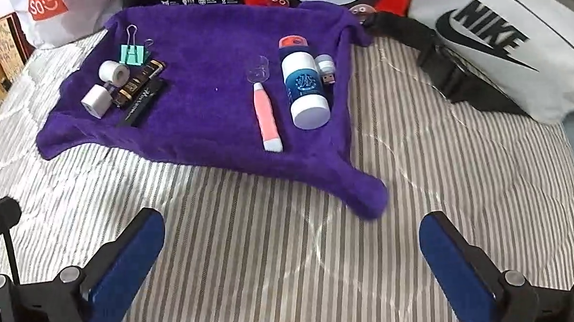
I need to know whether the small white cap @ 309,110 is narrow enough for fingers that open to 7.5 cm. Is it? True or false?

true

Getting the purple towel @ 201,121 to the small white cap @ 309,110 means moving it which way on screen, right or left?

right

